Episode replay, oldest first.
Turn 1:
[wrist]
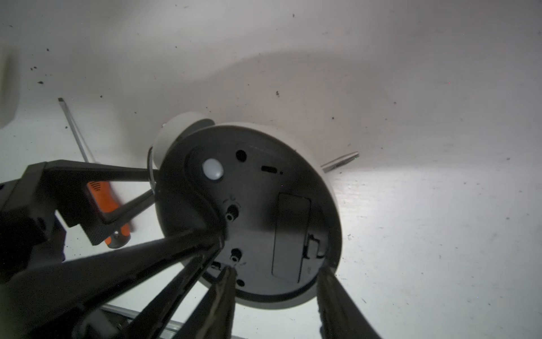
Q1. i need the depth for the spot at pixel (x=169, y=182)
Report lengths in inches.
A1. 4.3

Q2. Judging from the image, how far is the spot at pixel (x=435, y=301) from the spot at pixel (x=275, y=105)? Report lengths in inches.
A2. 7.7

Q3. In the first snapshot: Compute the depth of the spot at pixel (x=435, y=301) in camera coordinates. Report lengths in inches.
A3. 6.1

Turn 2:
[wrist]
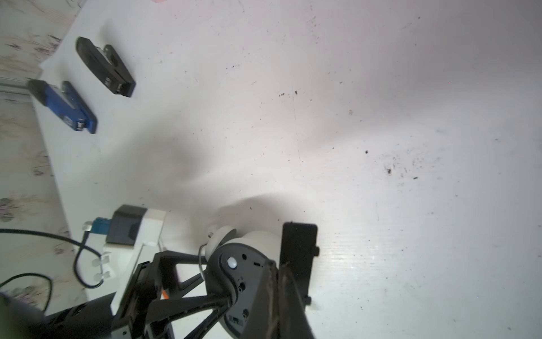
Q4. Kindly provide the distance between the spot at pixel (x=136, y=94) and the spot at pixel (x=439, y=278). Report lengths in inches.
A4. 18.9

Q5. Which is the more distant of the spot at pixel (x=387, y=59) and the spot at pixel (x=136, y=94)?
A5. spot at pixel (x=136, y=94)

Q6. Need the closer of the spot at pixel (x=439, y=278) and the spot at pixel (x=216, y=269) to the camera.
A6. spot at pixel (x=439, y=278)

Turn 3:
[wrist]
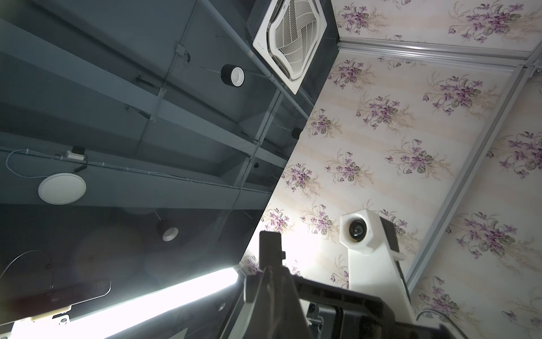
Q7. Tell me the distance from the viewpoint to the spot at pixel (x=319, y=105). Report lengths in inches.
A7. 31.8

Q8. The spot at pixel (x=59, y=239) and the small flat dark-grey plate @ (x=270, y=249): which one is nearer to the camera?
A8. small flat dark-grey plate @ (x=270, y=249)

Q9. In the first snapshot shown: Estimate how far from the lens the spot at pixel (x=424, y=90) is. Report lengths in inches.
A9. 4.4

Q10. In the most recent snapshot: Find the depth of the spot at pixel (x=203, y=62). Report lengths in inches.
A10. 78.1

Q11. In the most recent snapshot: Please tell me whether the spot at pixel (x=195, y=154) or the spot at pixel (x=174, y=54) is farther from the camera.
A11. spot at pixel (x=195, y=154)

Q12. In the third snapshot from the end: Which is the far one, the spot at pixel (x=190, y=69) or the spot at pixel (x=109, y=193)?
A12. spot at pixel (x=109, y=193)

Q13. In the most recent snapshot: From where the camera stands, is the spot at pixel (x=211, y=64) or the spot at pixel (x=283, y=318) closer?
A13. spot at pixel (x=283, y=318)

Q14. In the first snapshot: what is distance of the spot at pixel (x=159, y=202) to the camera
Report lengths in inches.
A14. 4.5

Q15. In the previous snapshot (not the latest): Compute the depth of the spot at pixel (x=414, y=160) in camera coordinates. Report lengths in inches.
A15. 6.8

